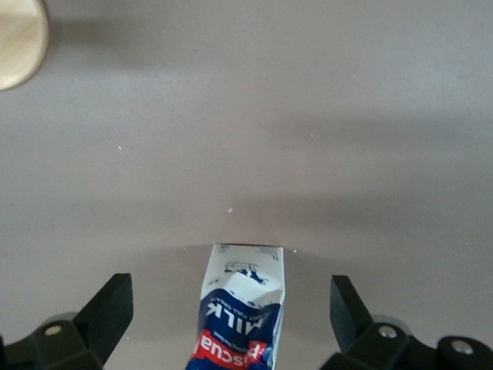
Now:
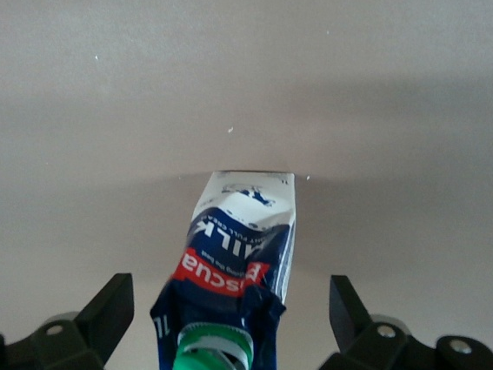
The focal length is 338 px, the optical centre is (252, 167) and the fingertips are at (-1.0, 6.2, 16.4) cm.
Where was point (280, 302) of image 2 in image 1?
out of view
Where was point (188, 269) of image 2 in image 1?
[205, 349]
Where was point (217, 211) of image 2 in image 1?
[223, 292]
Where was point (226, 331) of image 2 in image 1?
out of view
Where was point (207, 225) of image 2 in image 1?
[216, 307]
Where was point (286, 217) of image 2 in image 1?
[277, 295]
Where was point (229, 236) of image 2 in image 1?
[233, 315]
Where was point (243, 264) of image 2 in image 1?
[245, 340]
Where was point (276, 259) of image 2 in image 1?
[271, 337]
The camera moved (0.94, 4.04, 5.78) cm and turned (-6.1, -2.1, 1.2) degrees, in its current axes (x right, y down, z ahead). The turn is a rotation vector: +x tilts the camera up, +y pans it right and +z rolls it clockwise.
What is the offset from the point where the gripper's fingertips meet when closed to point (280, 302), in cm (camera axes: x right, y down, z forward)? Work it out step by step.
Same point in image 1: out of view, so can't triangulate
Depth by eye ≈ 15.0 cm
Right of the camera = (x − centre x) × depth ÷ focal length = (280 − 252) × 15.0 ÷ 338 = 1.2 cm
Down from the camera = (y − centre y) × depth ÷ focal length = (302 − 167) × 15.0 ÷ 338 = 6.0 cm
From the fingertips = (right, down, depth) − fingertips = (1.2, 6.0, 15.0) − (-1.0, 6.2, 16.4) = (2.2, -0.2, -1.4) cm
Between the fingers? maybe
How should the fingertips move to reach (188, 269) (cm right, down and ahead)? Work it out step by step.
Same point in image 1: (205, 349)
Lens distortion: small
Corrected for the turn = (205, 349) rotated by (6.1, 2.1, -1.2) degrees = (223, 305)
Parallax in y = 305 − 269 = 36 px
Pixels from centre = 305 − 167 = 138 px
Depth = (focal length × move down − pixels from centre × move ahead) ÷ parallax = (338 × 4.04 − 138 × 5.78) ÷ 36 = (1365.52 − 797.64) ÷ 36 = 567.88 ÷ 36 = 15.8 cm
Right of the camera = (x − centre x) × depth ÷ focal length = (188 − 252) × 15.8 ÷ 338 = -3.0 cm
Down from the camera = (y − centre y) × depth ÷ focal length = (269 − 167) × 15.8 ÷ 338 = 4.8 cm
From the fingertips = (right, down, depth) − fingertips = (-3.0, 4.8, 15.8) − (-1.0, 6.2, 16.4) = (-2.0, -1.4, -0.6) cm
Between the fingers? maybe
